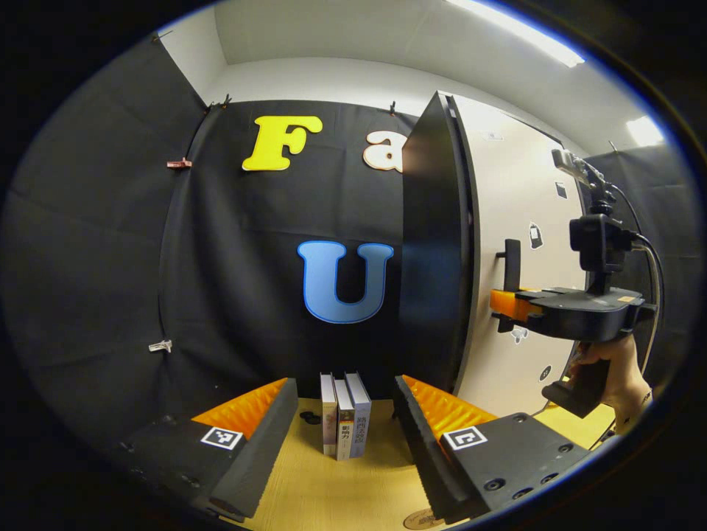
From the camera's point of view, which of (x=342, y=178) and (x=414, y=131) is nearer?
(x=414, y=131)

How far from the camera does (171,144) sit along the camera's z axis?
587 mm

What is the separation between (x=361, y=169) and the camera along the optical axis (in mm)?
823

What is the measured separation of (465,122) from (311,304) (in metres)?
0.703

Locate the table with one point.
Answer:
[325,487]

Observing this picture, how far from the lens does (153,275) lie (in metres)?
0.593

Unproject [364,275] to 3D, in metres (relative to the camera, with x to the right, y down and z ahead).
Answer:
(0.038, 0.037, 0.776)

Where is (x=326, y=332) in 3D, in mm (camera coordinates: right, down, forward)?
(-88, 254, 748)

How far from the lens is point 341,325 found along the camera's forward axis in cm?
75.8

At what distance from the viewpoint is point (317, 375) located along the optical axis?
735 mm

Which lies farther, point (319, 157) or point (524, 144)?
point (319, 157)

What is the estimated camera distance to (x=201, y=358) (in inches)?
26.11

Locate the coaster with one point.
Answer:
(422, 520)

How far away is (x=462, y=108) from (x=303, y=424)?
104.3 centimetres

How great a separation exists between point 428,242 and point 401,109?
97.7cm

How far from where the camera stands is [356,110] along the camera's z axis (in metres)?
0.872

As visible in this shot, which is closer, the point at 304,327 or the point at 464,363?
the point at 464,363

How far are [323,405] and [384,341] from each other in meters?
0.409

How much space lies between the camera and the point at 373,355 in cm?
76.6
